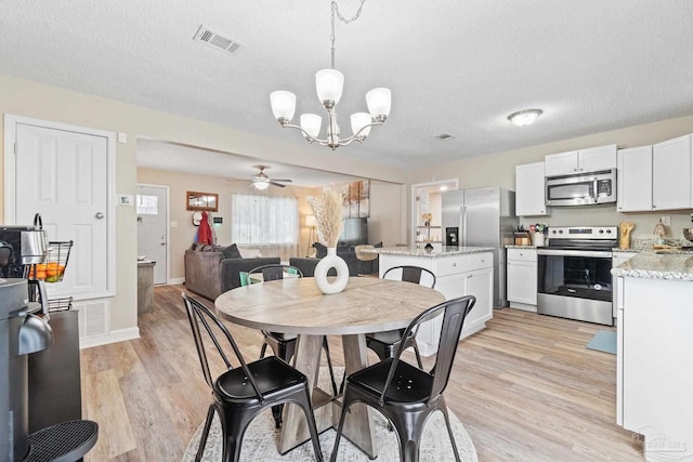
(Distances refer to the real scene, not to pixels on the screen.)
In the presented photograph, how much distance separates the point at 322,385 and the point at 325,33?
232 centimetres

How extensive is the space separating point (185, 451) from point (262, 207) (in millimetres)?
6845

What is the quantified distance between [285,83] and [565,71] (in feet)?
7.33

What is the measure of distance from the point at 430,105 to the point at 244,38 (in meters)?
1.89

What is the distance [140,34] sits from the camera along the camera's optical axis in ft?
6.89

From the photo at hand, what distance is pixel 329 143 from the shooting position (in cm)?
238

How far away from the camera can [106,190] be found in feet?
10.3

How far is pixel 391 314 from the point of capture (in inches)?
53.3

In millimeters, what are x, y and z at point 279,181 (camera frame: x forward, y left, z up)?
(6609, 1330, 994)

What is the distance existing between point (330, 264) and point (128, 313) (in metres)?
2.65

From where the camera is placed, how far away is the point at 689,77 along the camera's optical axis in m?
2.66

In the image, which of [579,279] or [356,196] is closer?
[579,279]

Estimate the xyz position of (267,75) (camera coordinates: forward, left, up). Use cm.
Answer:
(263, 62, 124)

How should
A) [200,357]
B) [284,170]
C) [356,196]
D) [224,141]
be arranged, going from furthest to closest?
1. [356,196]
2. [284,170]
3. [224,141]
4. [200,357]

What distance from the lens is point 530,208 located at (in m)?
4.63

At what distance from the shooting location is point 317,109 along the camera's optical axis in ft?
10.9

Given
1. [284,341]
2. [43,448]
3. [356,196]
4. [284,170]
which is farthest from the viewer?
[356,196]

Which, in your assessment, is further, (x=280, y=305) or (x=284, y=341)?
(x=284, y=341)

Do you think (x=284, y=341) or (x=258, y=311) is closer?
(x=258, y=311)

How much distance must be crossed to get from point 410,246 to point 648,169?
3.57 meters

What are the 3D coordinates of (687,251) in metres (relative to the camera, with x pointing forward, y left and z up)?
(3.27, -3.36, -0.20)

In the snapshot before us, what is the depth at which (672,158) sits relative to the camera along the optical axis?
338cm

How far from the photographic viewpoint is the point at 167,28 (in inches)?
80.5
